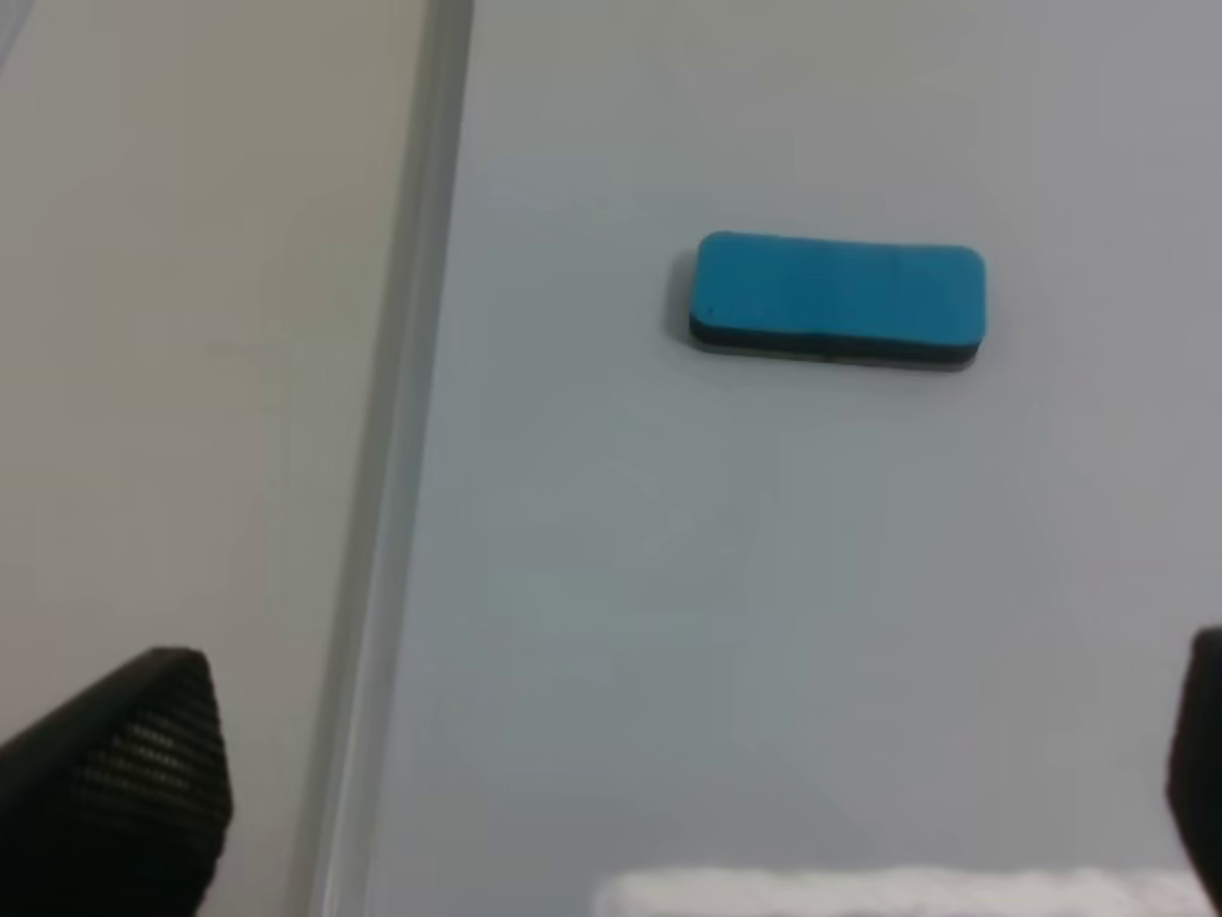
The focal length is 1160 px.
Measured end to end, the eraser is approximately 101 millimetres.
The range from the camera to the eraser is 406 millimetres.
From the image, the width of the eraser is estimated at 43 millimetres.
